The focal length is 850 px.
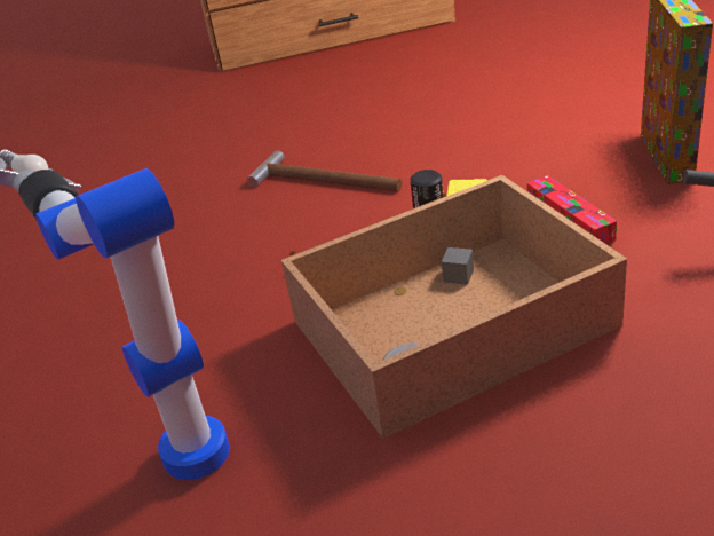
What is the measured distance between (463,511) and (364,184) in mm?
792

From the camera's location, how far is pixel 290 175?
67.78 inches

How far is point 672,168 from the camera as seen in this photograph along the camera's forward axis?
1.515m

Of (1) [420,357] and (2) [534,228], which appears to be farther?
(2) [534,228]

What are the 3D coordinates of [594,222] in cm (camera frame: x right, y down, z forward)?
(39.1, -7.4, 139.6)

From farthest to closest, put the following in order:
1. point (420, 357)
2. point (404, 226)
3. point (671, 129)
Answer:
1. point (671, 129)
2. point (404, 226)
3. point (420, 357)

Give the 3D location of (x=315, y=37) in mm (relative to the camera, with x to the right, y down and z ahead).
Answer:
(-111, -615, 2263)

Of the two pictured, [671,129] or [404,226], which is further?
[671,129]

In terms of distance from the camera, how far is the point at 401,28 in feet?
7.569

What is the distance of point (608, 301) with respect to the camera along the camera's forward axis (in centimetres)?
119.9

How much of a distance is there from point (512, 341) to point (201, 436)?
0.430 metres

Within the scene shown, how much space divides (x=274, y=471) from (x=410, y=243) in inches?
17.61

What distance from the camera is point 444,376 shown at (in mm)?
1117

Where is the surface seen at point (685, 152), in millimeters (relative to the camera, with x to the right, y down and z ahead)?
(580, -203, 1496)

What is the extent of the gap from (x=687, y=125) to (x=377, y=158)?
1.983ft

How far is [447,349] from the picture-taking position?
3.594 ft

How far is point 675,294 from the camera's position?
1.282m

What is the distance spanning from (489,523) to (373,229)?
0.503 metres

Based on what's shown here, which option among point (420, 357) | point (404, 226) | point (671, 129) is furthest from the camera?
point (671, 129)

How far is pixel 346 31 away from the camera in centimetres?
227.5

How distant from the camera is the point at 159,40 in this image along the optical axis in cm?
253.9

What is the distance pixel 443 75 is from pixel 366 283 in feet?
2.868

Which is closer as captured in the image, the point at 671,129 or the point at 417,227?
the point at 417,227
